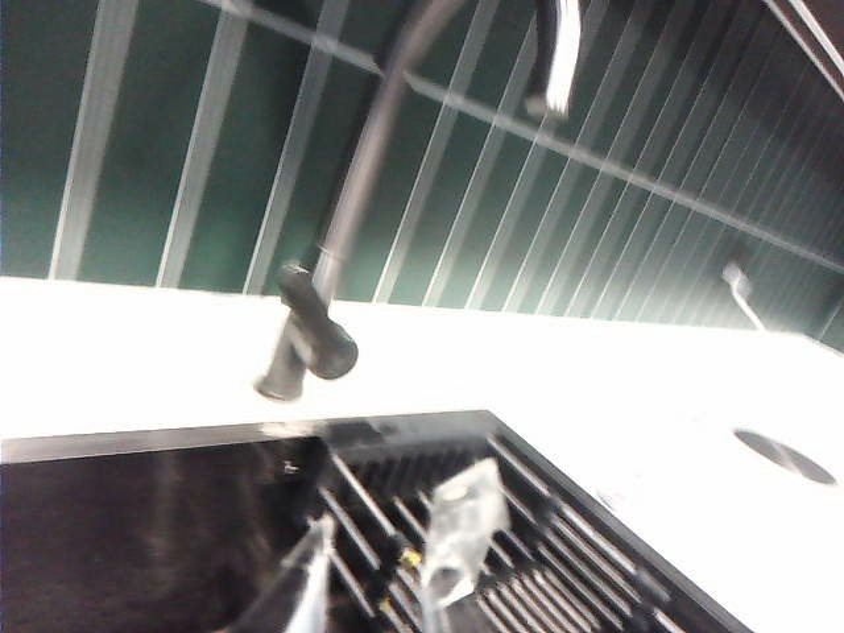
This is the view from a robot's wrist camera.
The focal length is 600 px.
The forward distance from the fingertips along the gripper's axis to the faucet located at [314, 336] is 31.7 centimeters.
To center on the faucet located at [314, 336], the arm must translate left.
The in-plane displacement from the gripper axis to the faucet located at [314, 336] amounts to 8.2 centimeters left and 14.9 centimeters down.
